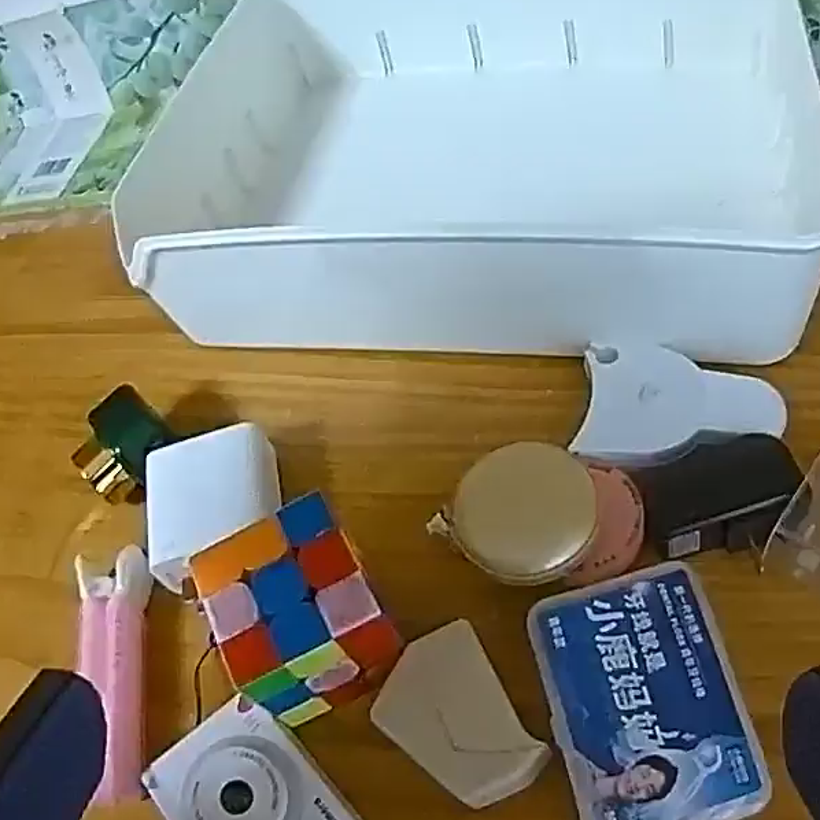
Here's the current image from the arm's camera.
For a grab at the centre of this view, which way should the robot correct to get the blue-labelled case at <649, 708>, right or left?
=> right
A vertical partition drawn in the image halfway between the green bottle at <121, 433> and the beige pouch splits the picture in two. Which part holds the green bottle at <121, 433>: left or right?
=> left
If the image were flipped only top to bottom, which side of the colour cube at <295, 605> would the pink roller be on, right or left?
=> left
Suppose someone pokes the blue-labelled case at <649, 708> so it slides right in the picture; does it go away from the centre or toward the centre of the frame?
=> away from the centre
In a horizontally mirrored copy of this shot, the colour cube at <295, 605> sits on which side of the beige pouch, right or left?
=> right
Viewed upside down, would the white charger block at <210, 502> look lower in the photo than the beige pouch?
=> yes
